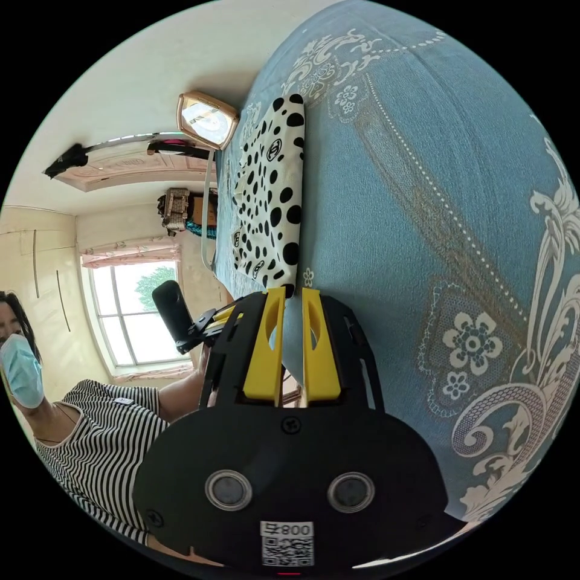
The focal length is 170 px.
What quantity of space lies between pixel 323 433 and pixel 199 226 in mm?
3098

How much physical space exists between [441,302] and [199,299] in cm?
409.5

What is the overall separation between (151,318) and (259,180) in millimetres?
4494

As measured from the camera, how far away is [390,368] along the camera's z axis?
0.13m

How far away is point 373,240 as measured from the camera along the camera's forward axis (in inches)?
5.26

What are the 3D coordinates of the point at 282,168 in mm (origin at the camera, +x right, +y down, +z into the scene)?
(-15, -189, 210)

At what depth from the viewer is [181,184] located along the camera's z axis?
6.034 ft

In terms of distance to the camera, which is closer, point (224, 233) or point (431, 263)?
point (431, 263)

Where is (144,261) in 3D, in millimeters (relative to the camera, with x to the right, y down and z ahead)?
(-2993, -703, 2626)

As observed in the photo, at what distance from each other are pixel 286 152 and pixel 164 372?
16.459ft

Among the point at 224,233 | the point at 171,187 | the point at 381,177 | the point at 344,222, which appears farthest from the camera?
the point at 171,187

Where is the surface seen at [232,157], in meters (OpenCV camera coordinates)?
(-0.322, -0.740, 0.698)

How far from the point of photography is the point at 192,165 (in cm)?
149.1

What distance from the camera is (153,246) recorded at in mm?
2601

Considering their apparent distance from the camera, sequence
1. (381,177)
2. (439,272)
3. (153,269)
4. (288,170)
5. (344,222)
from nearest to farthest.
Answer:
(439,272) < (381,177) < (344,222) < (288,170) < (153,269)

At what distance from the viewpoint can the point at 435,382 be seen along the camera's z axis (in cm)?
8.9

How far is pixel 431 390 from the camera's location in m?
0.09

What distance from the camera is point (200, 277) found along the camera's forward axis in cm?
339.5

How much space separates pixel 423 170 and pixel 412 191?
0.80 inches

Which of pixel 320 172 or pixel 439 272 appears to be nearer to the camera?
pixel 439 272

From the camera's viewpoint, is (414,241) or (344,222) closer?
(414,241)

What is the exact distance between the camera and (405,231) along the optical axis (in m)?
0.11

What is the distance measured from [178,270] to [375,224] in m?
3.90
